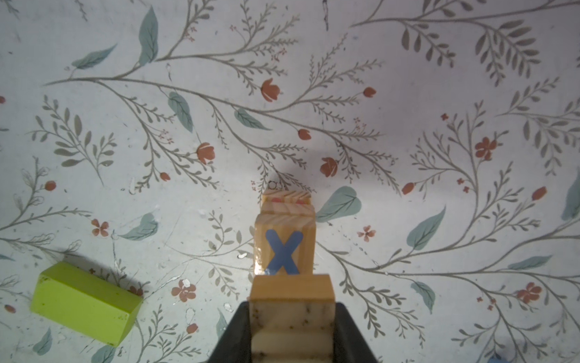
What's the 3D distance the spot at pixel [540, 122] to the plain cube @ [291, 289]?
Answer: 17.4 cm
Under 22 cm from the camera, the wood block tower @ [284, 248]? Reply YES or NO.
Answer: YES
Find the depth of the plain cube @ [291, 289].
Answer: 8.6 cm
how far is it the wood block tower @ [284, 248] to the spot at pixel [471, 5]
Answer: 15.9 cm
